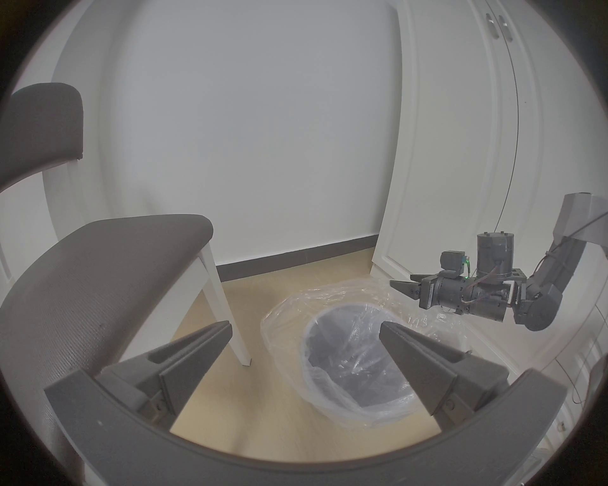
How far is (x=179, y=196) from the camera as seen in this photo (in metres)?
0.47

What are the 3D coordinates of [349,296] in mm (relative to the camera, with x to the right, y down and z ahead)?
(194, 226, 664)

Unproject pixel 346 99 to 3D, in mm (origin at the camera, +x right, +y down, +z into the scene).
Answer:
(180, -608, 535)

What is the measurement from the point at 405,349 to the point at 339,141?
74.9 cm

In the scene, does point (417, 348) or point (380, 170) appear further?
point (380, 170)

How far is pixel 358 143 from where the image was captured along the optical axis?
65.8 centimetres

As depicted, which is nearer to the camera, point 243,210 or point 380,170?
point 243,210

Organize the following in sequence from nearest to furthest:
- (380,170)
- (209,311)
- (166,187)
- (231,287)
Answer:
(166,187) → (209,311) → (231,287) → (380,170)

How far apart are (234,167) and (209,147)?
4.45 inches

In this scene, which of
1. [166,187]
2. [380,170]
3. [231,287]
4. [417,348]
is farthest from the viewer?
[380,170]

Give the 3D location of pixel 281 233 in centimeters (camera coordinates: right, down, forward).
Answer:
(-9.9, -4.2, 71.9)

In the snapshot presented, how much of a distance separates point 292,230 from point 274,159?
312 millimetres

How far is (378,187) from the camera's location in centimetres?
82.3

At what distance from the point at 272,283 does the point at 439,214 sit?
27.53 inches

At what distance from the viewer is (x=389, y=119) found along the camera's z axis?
0.65 m

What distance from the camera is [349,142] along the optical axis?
0.64 m

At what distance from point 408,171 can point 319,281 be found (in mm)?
585

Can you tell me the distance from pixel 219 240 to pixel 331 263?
0.56m

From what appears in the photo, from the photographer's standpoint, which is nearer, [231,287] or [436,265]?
[436,265]

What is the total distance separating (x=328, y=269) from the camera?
827mm

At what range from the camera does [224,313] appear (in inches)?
10.98

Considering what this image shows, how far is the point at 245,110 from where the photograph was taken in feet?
1.44

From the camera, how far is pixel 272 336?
49.0 centimetres
